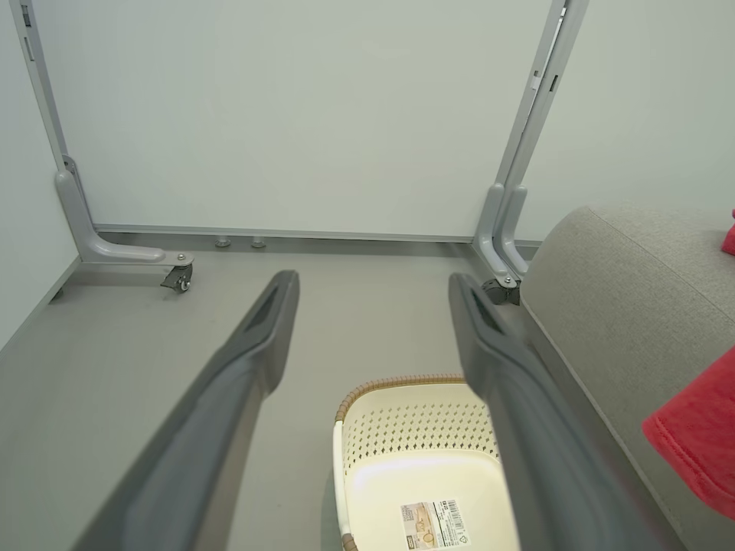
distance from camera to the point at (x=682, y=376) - 43.3 cm
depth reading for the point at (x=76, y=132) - 70.5 cm
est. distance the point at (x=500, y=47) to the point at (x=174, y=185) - 74.9 cm
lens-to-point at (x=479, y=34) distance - 73.1 cm
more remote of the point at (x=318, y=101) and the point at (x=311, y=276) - the point at (x=311, y=276)
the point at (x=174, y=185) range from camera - 80.2 cm
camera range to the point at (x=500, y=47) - 75.3 cm
